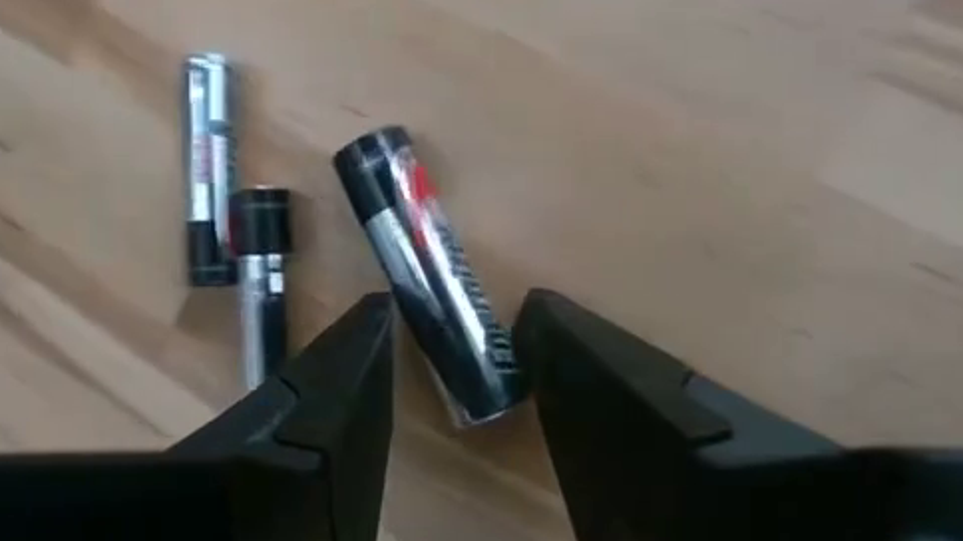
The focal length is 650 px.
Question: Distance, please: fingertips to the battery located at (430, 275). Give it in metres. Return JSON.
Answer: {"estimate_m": 0.011}

